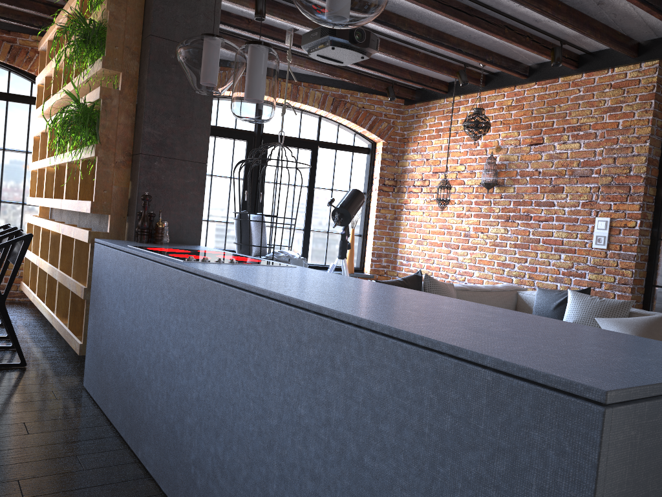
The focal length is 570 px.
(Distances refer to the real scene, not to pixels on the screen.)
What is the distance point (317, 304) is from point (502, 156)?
4.76 m

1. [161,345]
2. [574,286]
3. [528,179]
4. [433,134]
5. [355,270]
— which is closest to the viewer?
[161,345]

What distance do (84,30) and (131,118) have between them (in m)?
0.55

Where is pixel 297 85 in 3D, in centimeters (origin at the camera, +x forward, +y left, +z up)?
(648, 38, 189)

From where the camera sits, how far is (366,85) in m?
6.25

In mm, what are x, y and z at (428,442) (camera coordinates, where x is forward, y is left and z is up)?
(1012, -172, -335)

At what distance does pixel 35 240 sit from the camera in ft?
17.2

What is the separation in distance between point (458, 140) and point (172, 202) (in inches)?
145

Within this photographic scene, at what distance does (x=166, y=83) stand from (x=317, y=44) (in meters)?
1.04

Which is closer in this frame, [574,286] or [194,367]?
[194,367]

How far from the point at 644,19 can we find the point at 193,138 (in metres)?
3.29

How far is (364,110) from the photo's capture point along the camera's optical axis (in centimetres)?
673

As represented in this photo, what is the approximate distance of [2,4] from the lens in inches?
187

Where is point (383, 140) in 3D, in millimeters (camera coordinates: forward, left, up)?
(6782, -616, 1325)

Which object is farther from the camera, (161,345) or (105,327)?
(105,327)

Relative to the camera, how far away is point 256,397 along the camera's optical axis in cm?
154

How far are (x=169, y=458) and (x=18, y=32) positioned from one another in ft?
17.1

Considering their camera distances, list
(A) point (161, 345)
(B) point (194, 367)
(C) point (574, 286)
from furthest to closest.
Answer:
(C) point (574, 286), (A) point (161, 345), (B) point (194, 367)

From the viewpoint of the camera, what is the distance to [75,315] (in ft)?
12.2

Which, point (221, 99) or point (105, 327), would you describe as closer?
point (105, 327)

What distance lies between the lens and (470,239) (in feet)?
19.5

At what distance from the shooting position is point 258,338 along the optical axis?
1.55 metres

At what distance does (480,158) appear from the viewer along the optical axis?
588 centimetres
